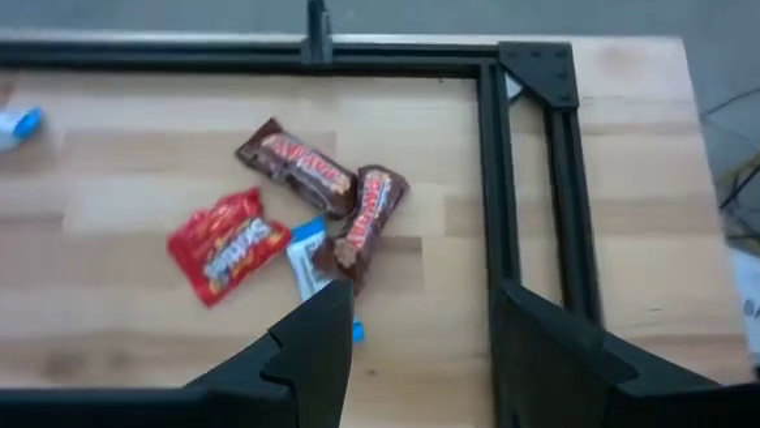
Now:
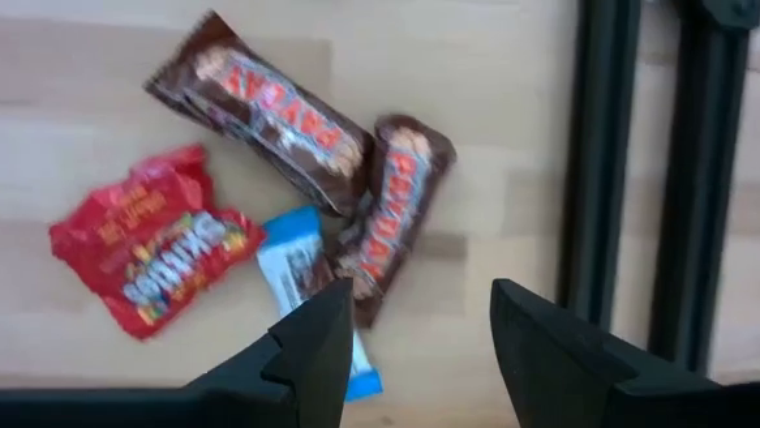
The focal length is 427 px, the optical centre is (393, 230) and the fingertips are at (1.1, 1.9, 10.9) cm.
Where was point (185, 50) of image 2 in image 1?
[257, 134]
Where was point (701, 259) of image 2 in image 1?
[579, 254]
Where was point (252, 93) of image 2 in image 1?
[290, 153]
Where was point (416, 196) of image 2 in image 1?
[382, 202]
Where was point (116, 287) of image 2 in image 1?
[199, 267]
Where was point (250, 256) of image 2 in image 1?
[282, 248]
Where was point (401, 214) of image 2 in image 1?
[373, 212]
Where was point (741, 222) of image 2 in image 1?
[600, 227]
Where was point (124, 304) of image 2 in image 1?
[202, 279]
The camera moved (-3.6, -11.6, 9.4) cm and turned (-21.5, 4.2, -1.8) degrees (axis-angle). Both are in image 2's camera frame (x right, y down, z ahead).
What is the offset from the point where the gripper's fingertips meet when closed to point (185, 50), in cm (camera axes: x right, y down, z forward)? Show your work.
Same point in image 1: (257, 134)
Lens distortion: small
Without the rotation = (257, 134) rotated by (21.5, -4.2, 1.8) degrees = (199, -73)
Parallax in y = -73 - 50 = -123 px
Pixels from centre = -73 - 230 = -303 px
Depth = (focal length × move down - pixels from centre × move ahead) / parallax = (427 × (-11.6) - (-303) × 9.4) / (-123) = (-4953.2 - (-2848.2)) / (-123) = -2105 / (-123) = 17.1 cm
Right of the camera = (x - centre x) × depth / focal length = (185 - 393) × 17.1 / 427 = -8.3 cm
Down from the camera = (y - centre y) × depth / focal length = (50 - 230) × 17.1 / 427 = -7.2 cm
Offset = (right, down, depth) - fingertips = (-8.3, -7.2, 17.1) - (1.1, 1.9, 10.9) = (-9.4, -9.1, 6.2) cm
Between the fingers? no
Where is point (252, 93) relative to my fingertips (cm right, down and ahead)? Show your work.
Same point in image 1: (290, 153)
Lens distortion: small
Without the rotation = (290, 153) rotated by (21.5, -4.2, 1.8) degrees = (242, -43)
Parallax in y = -43 - 93 = -136 px
Pixels from centre = -43 - 230 = -273 px
Depth = (focal length × move down - pixels from centre × move ahead) / parallax = (427 × (-11.6) - (-273) × 9.4) / (-136) = (-4953.2 - (-2566.2)) / (-136) = -2387 / (-136) = 17.6 cm
Right of the camera = (x - centre x) × depth / focal length = (252 - 393) × 17.6 / 427 = -5.8 cm
Down from the camera = (y - centre y) × depth / focal length = (93 - 230) × 17.6 / 427 = -5.6 cm
Offset = (right, down, depth) - fingertips = (-5.8, -5.6, 17.6) - (1.1, 1.9, 10.9) = (-6.9, -7.5, 6.7) cm
Between the fingers? no
